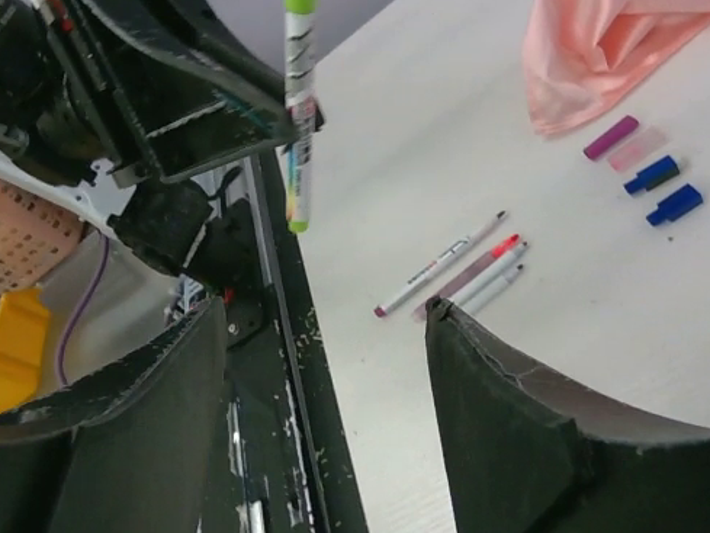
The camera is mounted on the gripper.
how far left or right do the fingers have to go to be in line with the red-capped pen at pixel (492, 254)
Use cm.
right by 12.8 centimeters
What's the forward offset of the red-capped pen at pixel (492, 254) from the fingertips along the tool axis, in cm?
about 18.8 centimeters
